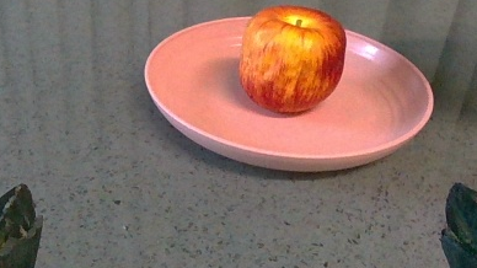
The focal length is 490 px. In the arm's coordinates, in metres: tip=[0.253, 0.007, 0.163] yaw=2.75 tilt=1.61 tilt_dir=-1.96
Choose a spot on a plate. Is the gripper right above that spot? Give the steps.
Plate: at (380, 105)
Going straight down, the gripper lands: below the picture
Offset right in the picture: about 0.130 m
Offset up in the picture: about 0.217 m
Picture right, in the arm's axes = (cos(yaw), sin(yaw)) = (cos(2.75), sin(2.75)) = (-0.924, 0.382)
Picture up, in the arm's axes = (-sin(yaw), cos(yaw)) = (-0.382, -0.924)
Move = offset right * picture right + offset up * picture up = 0.130 * (-0.924, 0.382) + 0.217 * (-0.382, -0.924) = (-0.203, -0.151) m
Target = tip + move = (0.253, 0.007) + (-0.203, -0.151) = (0.050, -0.144) m
Length of the move = sqrt((-0.203)^2 + (-0.151)^2) = 0.253 m
Lined up (within 0.02 m)? 0.253 >= 0.02, so no
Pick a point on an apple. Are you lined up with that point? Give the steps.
Apple: at (293, 51)
Going straight down, the gripper lands: below the picture
Offset right in the picture: about 0.057 m
Offset up in the picture: about 0.194 m
Picture right, in the arm's axes = (cos(yaw), sin(yaw)) = (cos(2.75), sin(2.75)) = (-0.924, 0.382)
Picture up, in the arm's axes = (-sin(yaw), cos(yaw)) = (-0.382, -0.924)
Move = offset right * picture right + offset up * picture up = 0.057 * (-0.924, 0.382) + 0.194 * (-0.382, -0.924) = (-0.127, -0.157) m
Target = tip + move = (0.253, 0.007) + (-0.127, -0.157) = (0.126, -0.150) m
Length of the move = sqrt((-0.127)^2 + (-0.157)^2) = 0.202 m
Lined up (within 0.02 m)? 0.202 >= 0.02, so no
